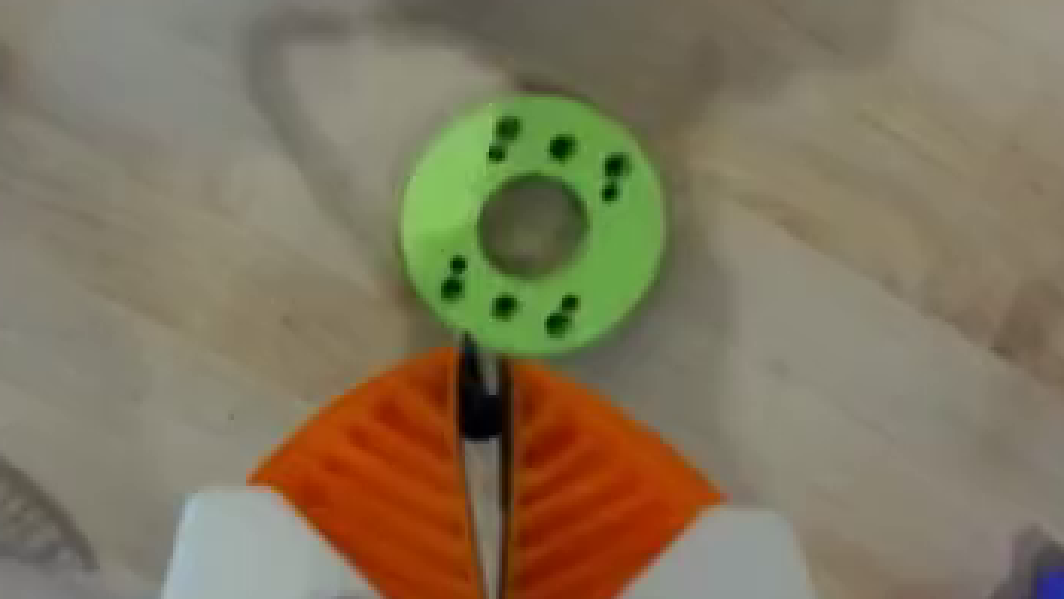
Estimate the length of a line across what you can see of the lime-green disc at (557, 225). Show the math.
Actual size: about 8.7 cm
Edge pixels: (402, 225), (664, 225)
Size in the image = 664 - 402 = 262 px
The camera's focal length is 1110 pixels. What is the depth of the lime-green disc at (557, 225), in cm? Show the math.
Distance from the camera = focal length * actual size / size in the image = 1110 * 8.7 / 262 = 36.9 cm
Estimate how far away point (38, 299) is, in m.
0.390
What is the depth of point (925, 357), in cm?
40.8
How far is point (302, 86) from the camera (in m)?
0.377
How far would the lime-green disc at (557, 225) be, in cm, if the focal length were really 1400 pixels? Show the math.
Distance from the camera = focal length * actual size / size in the image = 1400 * 8.7 / 262 = 46.5 cm
